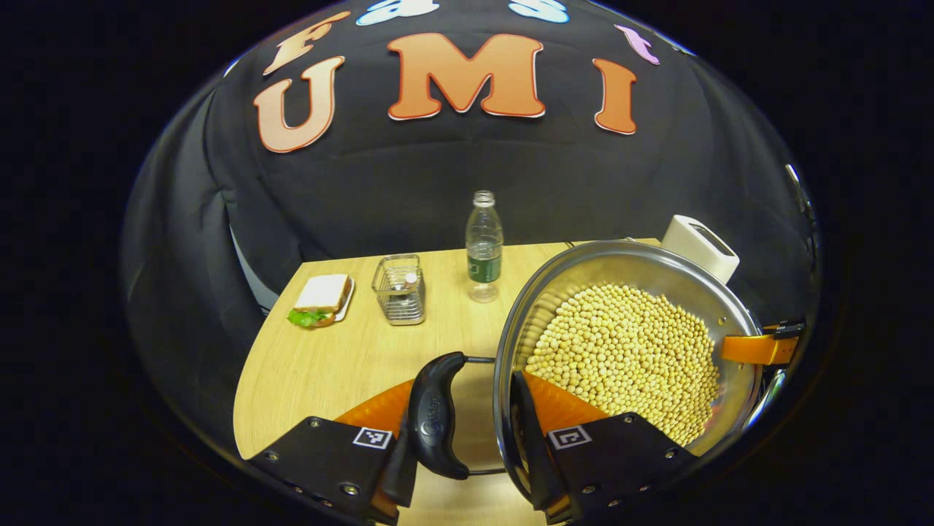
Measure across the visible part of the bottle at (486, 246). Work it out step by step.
Actual size ≈ 5.8 cm
Edges: (466, 246), (502, 246)
Size in the image = 502 − 466 = 36 px
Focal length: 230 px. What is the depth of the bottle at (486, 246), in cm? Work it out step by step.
Depth = focal length × actual size ÷ size in the image = 230 × 5.8 ÷ 36 = 37.1 cm
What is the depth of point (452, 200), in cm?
59.5
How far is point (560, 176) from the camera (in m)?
0.547
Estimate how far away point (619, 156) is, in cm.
48.9
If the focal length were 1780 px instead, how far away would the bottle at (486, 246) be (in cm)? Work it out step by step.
Depth = focal length × actual size ÷ size in the image = 1780 × 5.8 ÷ 36 = 286.8 cm
